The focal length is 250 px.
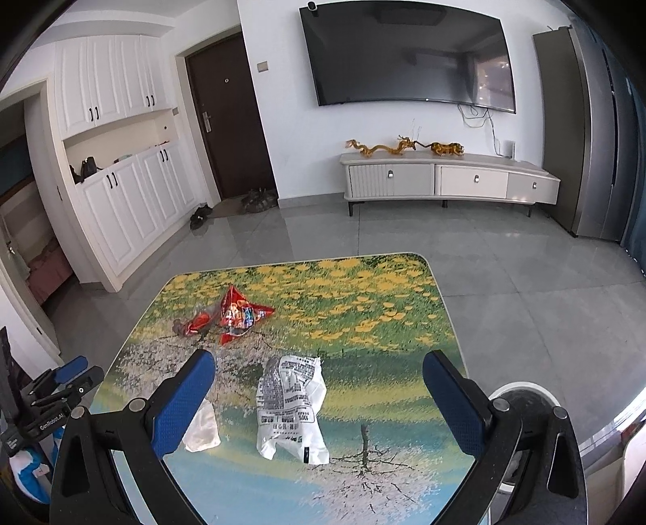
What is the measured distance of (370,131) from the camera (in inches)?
61.03

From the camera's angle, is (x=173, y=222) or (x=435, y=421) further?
(x=173, y=222)

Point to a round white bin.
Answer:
(521, 408)

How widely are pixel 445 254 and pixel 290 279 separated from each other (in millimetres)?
1063

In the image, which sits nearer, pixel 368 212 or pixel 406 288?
pixel 406 288

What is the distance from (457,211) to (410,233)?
552mm

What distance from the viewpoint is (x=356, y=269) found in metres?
0.451

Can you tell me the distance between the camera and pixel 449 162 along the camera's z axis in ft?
4.447

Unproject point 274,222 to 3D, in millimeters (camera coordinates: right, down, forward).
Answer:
(-344, -449, 1874)

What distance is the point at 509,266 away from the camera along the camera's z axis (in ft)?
3.422

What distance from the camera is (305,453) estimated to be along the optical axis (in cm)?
19.5

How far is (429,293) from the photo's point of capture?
367 millimetres

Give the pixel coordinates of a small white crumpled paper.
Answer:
[202, 428]

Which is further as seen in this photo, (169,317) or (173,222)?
(173,222)

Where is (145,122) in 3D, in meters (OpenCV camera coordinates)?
(-1.818, -1.659, 1.722)

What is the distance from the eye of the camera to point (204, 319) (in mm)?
375

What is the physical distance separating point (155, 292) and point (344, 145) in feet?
5.552

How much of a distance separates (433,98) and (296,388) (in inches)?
75.87

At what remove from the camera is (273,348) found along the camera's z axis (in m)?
0.336
